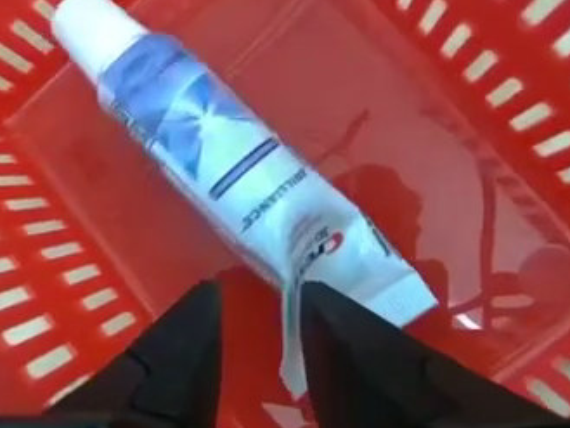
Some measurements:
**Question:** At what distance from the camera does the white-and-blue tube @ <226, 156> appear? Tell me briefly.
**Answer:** 0.106 meters from the camera.

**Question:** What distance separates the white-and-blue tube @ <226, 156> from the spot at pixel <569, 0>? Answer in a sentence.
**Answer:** It's about 0.059 meters.

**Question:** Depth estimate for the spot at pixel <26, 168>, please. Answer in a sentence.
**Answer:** I'd say 0.127 meters.

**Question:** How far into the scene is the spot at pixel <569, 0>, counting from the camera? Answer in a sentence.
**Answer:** The spot at pixel <569, 0> sits about 0.086 meters away.

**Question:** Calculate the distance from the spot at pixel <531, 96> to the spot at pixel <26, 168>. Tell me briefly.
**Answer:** Roughly 0.108 meters in a straight line.

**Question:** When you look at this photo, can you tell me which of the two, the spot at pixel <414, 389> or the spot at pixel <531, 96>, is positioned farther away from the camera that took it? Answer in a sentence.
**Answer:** It's the spot at pixel <531, 96>.

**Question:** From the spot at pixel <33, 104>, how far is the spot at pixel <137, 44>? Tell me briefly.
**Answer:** Just about 0.039 meters.

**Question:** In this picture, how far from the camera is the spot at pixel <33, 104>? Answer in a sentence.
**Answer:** The camera is 0.131 meters from the spot at pixel <33, 104>.

